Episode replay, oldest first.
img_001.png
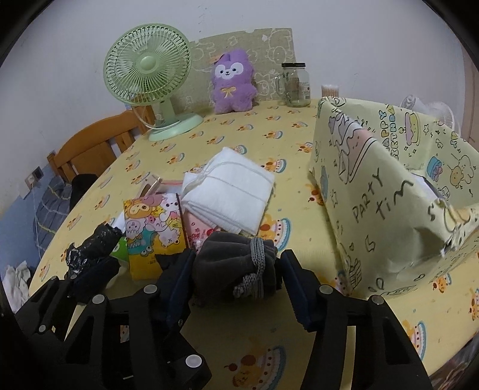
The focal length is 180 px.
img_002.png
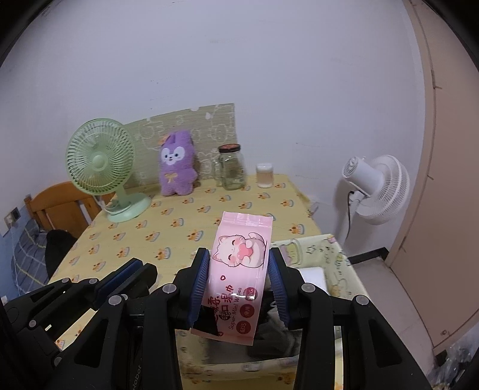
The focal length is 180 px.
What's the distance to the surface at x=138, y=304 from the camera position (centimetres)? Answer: 6.8 cm.
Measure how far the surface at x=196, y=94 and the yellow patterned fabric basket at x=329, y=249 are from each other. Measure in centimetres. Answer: 60.6 cm.
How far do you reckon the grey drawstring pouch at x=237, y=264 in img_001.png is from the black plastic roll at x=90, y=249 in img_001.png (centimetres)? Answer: 15.1 cm.
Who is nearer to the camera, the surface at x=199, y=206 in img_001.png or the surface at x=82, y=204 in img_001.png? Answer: The surface at x=199, y=206 in img_001.png.
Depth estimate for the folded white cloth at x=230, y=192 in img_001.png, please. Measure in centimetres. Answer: 16.5 cm.
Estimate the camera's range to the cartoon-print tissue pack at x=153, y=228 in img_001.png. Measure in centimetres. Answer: 13.0 cm.
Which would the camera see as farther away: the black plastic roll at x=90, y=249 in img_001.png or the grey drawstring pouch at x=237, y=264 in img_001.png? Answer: The black plastic roll.
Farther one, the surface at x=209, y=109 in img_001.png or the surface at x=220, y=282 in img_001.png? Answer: The surface at x=209, y=109 in img_001.png.
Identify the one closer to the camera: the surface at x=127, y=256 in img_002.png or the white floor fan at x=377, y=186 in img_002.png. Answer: The surface at x=127, y=256 in img_002.png.
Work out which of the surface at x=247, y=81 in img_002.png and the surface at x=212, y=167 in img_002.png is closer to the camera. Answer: The surface at x=247, y=81 in img_002.png.
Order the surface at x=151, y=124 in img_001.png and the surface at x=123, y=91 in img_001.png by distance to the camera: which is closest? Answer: The surface at x=123, y=91 in img_001.png.
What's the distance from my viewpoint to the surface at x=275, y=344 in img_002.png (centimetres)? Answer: 15.3 cm.
